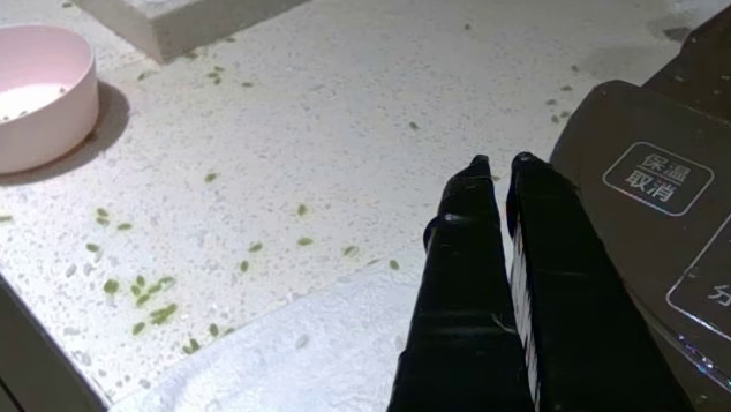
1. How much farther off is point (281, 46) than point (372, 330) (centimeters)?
17.1 cm
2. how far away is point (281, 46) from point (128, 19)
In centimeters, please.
11.8 cm
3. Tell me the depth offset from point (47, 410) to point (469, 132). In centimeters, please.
-26.8 cm
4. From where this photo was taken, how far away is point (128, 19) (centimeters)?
54.7 cm
